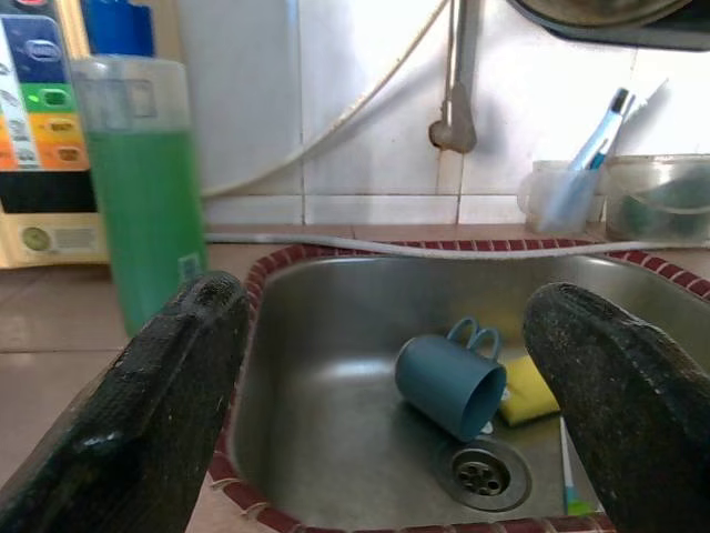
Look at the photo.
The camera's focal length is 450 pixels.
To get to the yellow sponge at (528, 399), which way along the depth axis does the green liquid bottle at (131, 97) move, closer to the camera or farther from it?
farther

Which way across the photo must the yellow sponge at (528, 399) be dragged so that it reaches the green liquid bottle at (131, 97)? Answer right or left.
left

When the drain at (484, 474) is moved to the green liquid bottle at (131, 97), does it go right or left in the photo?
left

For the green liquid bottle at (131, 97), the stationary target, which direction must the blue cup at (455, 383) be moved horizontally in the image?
left

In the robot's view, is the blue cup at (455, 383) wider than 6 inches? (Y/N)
N

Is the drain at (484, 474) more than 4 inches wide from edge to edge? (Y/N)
N

